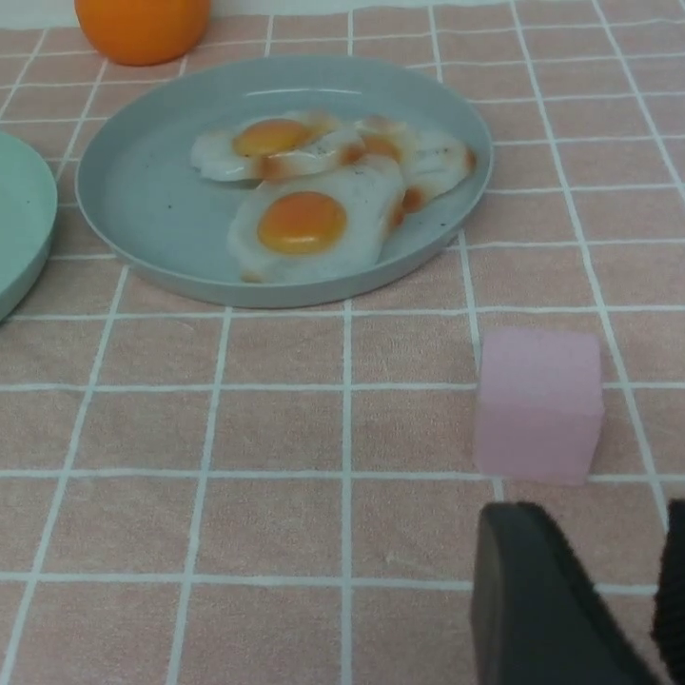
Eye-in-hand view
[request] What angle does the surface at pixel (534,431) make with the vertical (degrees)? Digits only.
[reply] 2
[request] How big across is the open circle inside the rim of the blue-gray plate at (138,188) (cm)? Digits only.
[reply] 17
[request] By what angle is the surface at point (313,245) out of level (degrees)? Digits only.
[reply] 15
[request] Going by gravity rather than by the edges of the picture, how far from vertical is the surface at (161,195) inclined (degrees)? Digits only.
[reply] 87
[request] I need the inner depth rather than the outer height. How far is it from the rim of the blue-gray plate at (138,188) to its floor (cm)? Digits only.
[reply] 2
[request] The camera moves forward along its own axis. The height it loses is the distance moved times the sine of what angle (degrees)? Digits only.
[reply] 44
